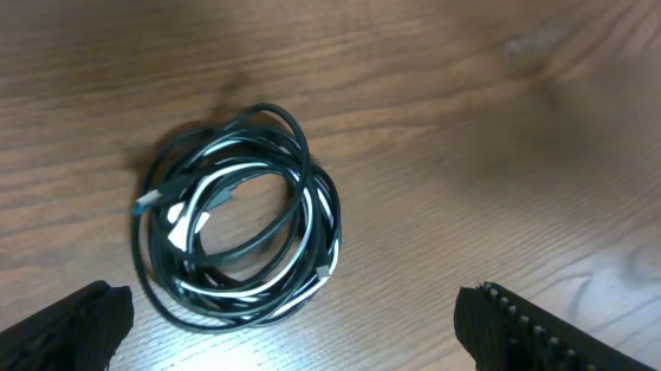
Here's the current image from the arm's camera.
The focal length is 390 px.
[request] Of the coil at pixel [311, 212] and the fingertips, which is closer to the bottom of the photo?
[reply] The fingertips are closer to the bottom edge than the coil at pixel [311, 212].
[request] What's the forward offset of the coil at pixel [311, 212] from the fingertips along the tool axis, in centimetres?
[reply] Close to 13.3 centimetres.
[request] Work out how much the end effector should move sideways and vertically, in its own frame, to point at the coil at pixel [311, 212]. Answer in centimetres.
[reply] The gripper should go 1.0 centimetres to the right and 5.7 centimetres down.
